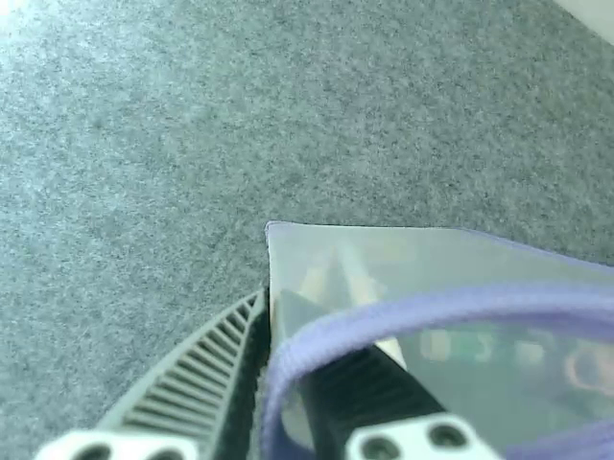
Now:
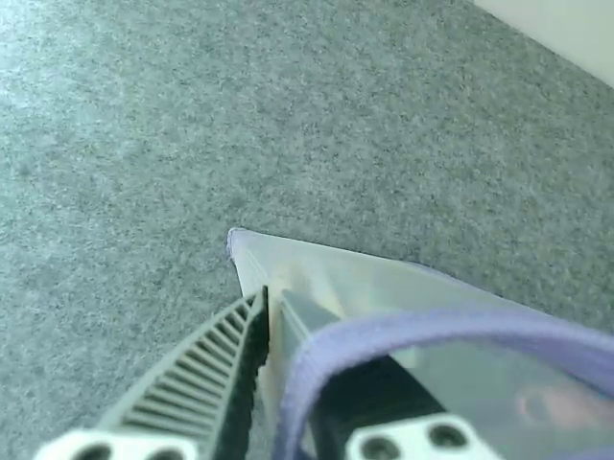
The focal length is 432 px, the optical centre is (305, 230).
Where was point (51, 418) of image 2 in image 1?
[104, 359]
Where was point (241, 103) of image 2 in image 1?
[308, 80]
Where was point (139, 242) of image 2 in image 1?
[198, 205]
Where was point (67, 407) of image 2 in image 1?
[120, 351]
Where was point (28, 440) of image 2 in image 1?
[82, 376]
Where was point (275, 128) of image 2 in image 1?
[339, 108]
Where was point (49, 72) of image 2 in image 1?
[128, 29]
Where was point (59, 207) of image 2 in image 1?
[126, 162]
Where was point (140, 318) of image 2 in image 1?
[193, 278]
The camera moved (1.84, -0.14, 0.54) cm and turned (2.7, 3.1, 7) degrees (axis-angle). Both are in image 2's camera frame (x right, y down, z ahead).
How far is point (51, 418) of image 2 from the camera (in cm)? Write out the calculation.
Same point in image 1: (104, 359)
Lens distortion: small
With the camera's turn undone = (104, 359) rotated by (-2.7, -3.1, -7) degrees = (91, 411)
Shift in x = 91 - 51 = 40 px
Pixels from centre = 91 - 305 = -214 px
Depth = (focal length × move right - pixels from centre × move ahead) / shift = (432 × 1.84 - (-214) × 0.54) / 40 = (794.88 - (-115.56)) / 40 = 910.44 / 40 = 22.8 cm
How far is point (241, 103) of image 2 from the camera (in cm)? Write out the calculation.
Same point in image 1: (308, 80)
Lens distortion: small
With the camera's turn undone = (308, 80) rotated by (-2.7, -3.1, -7) degrees = (268, 104)
Shift in x = 268 - 241 = 27 px
Pixels from centre = 268 - 305 = -37 px
Depth = (focal length × move right - pixels from centre × move ahead) / shift = (432 × 1.84 - (-37) × 0.54) / 27 = (794.88 - (-19.98)) / 27 = 814.86 / 27 = 30.2 cm
